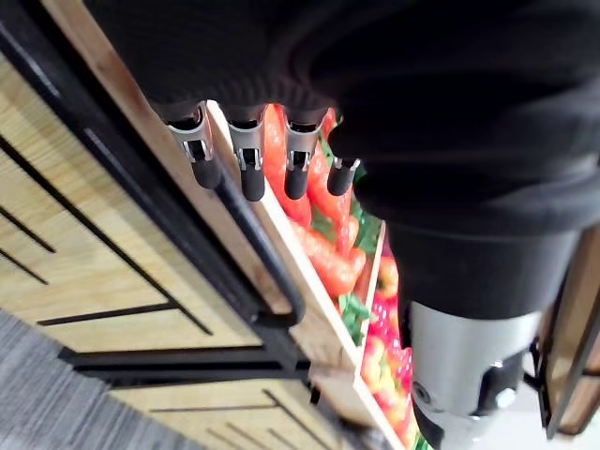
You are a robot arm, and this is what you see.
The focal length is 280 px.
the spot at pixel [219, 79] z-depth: 7 centimetres
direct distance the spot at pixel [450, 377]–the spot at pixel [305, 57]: 12 centimetres
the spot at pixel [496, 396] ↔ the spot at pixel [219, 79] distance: 14 centimetres
